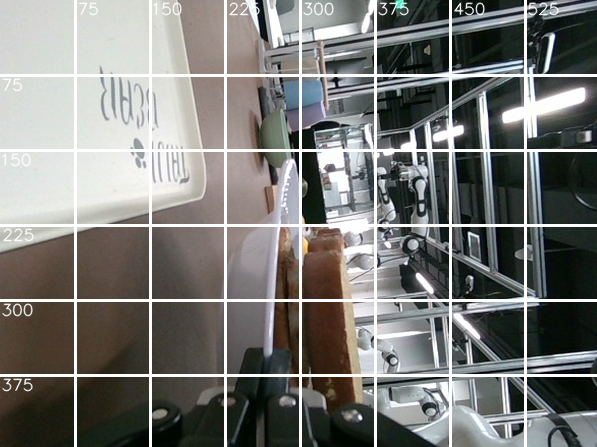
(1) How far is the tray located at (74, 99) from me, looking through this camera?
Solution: Approximately 19.0 centimetres.
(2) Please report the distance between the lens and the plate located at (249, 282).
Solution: I'd estimate 17.5 centimetres.
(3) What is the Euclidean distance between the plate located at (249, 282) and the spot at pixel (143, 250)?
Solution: The distance is about 10.0 centimetres.
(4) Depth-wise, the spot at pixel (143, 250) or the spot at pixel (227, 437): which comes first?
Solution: I'd say the spot at pixel (227, 437).
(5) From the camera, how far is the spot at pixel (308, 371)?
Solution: About 18.3 centimetres.
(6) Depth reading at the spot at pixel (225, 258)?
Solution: That's 43.5 centimetres.
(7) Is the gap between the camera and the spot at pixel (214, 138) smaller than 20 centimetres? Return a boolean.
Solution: False
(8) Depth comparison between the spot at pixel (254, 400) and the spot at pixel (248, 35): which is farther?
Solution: The spot at pixel (248, 35), it's more distant.
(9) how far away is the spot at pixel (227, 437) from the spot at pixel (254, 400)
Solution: It's about 3.0 centimetres.
